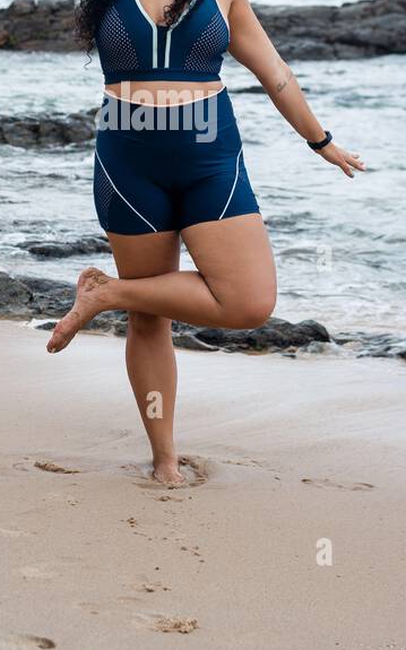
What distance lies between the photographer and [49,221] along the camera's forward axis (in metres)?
10.8

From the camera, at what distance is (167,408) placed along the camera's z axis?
460cm

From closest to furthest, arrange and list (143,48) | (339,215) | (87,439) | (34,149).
1. (143,48)
2. (87,439)
3. (339,215)
4. (34,149)

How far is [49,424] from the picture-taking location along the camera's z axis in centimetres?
527

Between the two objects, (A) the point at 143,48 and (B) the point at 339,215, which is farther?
(B) the point at 339,215

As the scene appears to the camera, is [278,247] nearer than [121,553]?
No

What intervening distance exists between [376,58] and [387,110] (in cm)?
895

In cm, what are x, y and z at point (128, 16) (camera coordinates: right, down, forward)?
(-24, -101, 416)

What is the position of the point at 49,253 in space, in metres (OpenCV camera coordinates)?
(-1.12, -0.52, 9.41)

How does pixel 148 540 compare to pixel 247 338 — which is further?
pixel 247 338

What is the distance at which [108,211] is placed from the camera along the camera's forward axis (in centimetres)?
435

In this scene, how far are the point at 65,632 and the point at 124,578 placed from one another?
1.39ft

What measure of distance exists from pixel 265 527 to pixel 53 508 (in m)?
0.68

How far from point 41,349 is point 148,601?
3.06m

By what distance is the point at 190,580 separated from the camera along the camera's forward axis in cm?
376

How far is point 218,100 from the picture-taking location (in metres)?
4.26

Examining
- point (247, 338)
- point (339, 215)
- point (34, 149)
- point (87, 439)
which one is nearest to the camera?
point (87, 439)

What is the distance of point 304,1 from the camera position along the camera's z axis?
46.2 meters

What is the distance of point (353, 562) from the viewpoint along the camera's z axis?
4003 millimetres

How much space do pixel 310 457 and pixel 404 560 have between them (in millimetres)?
1088

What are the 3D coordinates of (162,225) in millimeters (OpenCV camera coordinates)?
(-136, -332, 4318)

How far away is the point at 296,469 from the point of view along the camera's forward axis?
16.2 feet

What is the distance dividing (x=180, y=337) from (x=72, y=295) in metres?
0.83
